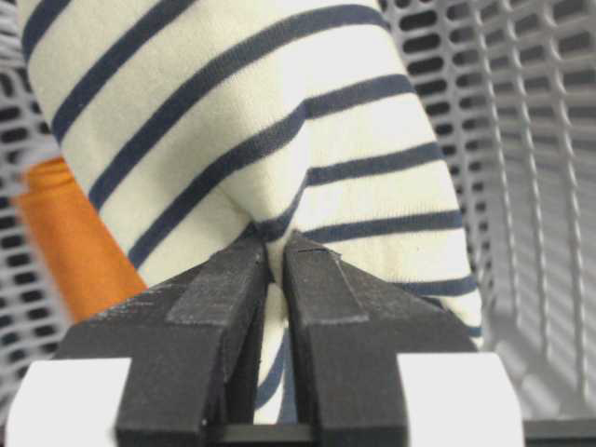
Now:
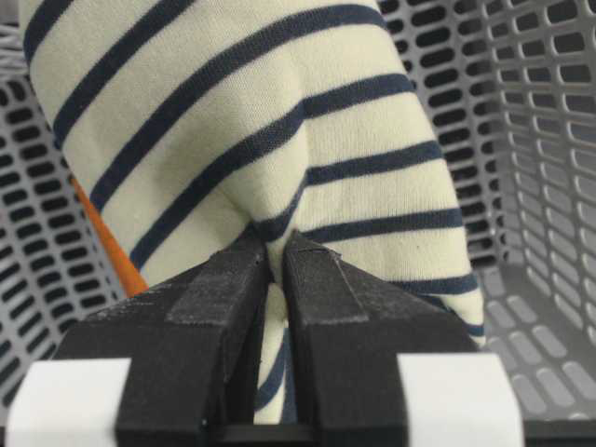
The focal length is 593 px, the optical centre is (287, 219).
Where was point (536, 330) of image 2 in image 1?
[524, 380]
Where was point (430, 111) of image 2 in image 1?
hidden
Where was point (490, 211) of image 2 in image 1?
[475, 242]
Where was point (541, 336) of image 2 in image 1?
[530, 388]
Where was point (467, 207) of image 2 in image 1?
hidden
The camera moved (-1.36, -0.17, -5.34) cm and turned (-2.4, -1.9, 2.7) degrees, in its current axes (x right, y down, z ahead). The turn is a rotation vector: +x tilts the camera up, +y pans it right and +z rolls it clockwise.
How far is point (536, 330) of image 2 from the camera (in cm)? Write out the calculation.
Match in image 1: (524, 380)
Lens distortion: small
With the camera's turn undone = (524, 380) rotated by (2.4, 1.9, -2.7) degrees = (551, 344)
Shift in x = 551 - 536 = 15 px
Pixels from centre = 551 - 287 = 264 px
Depth = (focal length * move right - pixels from centre * move ahead) / shift = (593 * (-1.36) - 264 * (-5.34)) / 15 = (-806.48 - (-1409.76)) / 15 = 603.28 / 15 = 40.2 cm
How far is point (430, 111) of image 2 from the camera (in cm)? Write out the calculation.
Match in image 1: hidden, so can't triangulate
Depth ≈ 46.0 cm
